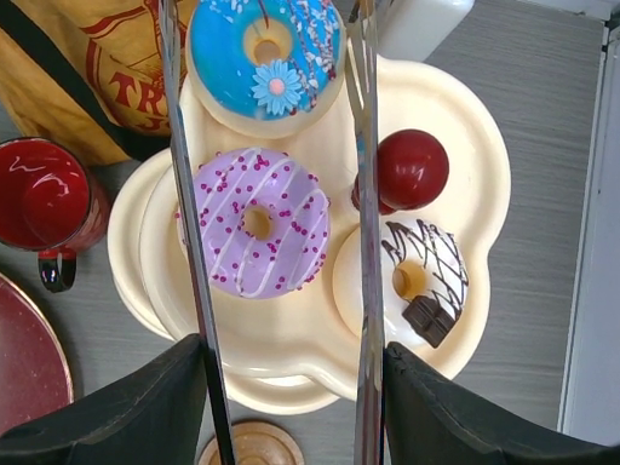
<question>If someone looked at this image through the back of the sheet, on which side of the blue donut at (279, 90) would they see the white donut at (424, 267), left or right?</question>
<answer>left</answer>
<question>Rotate this picture by 180°. Which side is the blue donut at (279, 90) on relative to the white donut at (424, 267), left or right?</question>
<answer>right</answer>
